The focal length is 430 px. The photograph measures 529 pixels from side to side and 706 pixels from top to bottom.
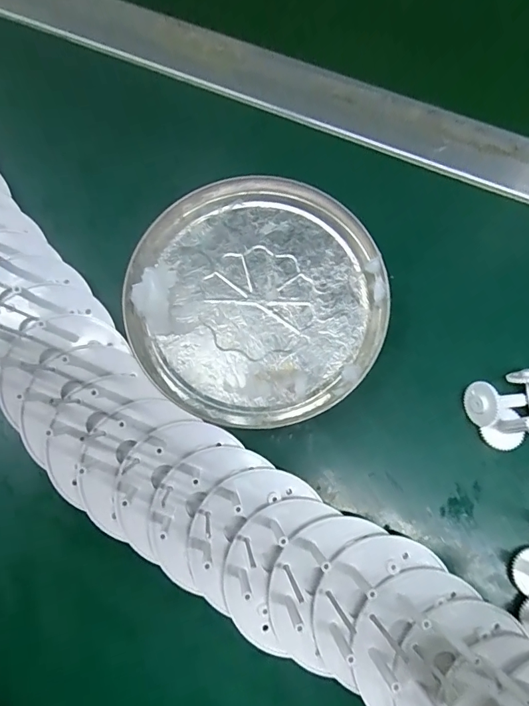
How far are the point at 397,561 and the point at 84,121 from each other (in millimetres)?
344

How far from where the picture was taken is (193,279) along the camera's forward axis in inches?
8.80

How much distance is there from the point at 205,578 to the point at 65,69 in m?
0.276

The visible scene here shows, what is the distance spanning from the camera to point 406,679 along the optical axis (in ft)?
0.565

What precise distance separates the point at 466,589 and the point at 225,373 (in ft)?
0.462

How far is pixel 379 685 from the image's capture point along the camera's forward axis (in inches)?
6.85

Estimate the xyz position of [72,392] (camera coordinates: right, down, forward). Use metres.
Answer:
(-0.089, 0.018, 0.199)

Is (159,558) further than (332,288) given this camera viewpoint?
No

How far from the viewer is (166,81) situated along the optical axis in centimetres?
26.4

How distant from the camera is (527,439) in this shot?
201 millimetres

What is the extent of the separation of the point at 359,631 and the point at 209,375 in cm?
12.7

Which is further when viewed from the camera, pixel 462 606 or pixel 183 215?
pixel 183 215

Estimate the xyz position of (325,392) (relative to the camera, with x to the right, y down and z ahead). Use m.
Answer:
(0.029, 0.019, 0.209)

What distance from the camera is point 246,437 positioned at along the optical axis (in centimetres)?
19.7

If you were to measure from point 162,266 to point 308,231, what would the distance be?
7.8 centimetres

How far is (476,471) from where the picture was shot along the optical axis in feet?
0.658

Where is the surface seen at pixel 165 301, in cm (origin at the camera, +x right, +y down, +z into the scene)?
(-4.9, -2.5, 21.3)

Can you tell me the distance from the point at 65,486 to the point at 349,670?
14.3 cm

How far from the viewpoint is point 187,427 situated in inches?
7.76

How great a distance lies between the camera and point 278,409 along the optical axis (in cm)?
20.8

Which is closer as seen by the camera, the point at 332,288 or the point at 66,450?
the point at 66,450
